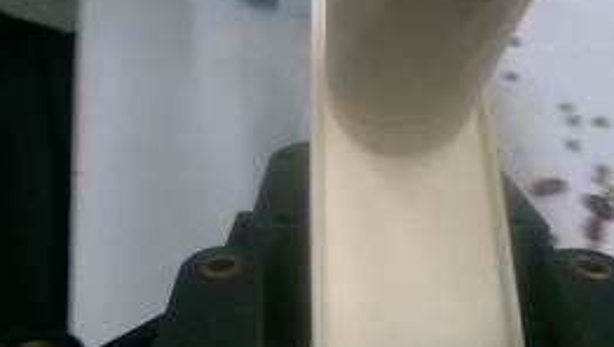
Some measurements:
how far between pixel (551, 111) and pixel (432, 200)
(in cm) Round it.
18 centimetres

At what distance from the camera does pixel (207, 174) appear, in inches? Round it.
8 inches

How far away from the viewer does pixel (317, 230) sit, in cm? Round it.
8 centimetres

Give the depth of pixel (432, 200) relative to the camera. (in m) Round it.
0.08 metres

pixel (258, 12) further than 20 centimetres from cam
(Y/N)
Y

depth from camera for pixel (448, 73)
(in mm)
75 millimetres

